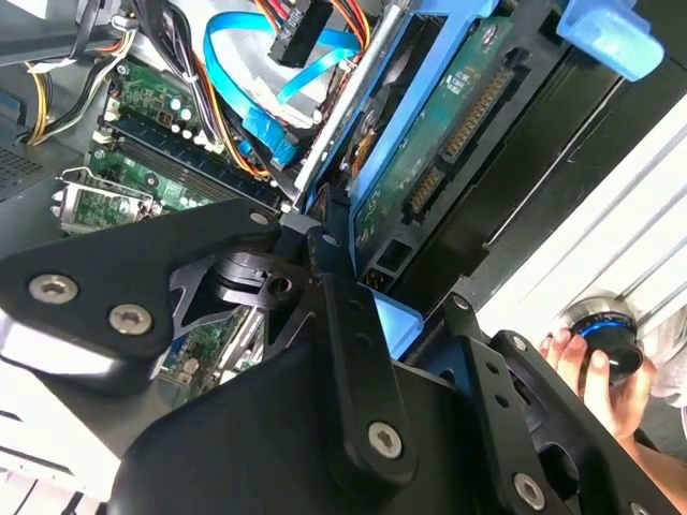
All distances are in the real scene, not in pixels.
The distance from the point at (339, 403) to the point at (555, 310) is 41.1 cm.
In camera coordinates, the point at (555, 310) has a depth of 41.7 cm.
The direct distance between the point at (175, 195) and the point at (181, 359) works out to 17.1 cm.
